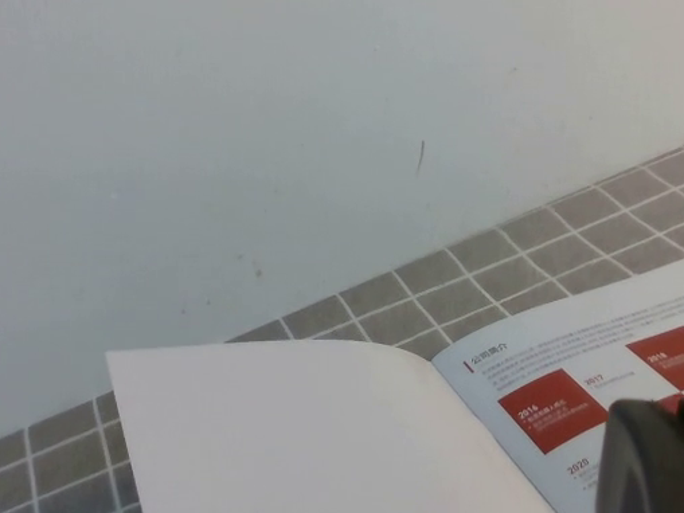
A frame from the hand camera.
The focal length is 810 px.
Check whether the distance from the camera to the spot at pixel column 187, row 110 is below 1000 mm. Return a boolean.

True

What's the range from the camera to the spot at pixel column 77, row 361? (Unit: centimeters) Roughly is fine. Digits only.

53

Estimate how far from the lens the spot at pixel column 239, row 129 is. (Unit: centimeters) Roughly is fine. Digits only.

51

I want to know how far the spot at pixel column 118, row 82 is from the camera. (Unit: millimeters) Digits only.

461

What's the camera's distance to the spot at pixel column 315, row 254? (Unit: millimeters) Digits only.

581

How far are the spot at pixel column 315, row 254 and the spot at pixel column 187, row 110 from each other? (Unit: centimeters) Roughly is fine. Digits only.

15

